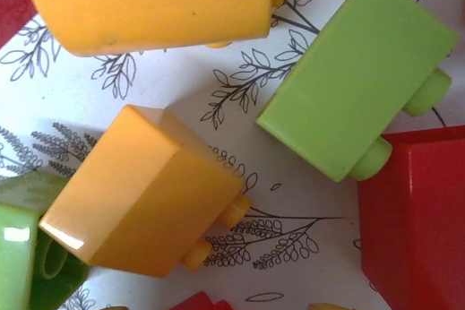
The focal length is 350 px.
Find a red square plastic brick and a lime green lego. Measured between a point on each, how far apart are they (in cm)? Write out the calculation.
Red square plastic brick: at (430, 205), depth: about 6.4 cm
Lime green lego: at (370, 64), depth: about 6.0 cm
Gap across the image: about 2.8 cm
Depth gap = 6.4 - 6.0 = 0.4 cm
Straight-line distance = sqrt(gap across the image^2 + depth gap^2) = sqrt(2.8^2 + 0.4^2) = 2.8 cm
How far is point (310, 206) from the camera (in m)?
0.097
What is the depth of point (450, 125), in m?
0.090
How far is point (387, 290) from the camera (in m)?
0.079
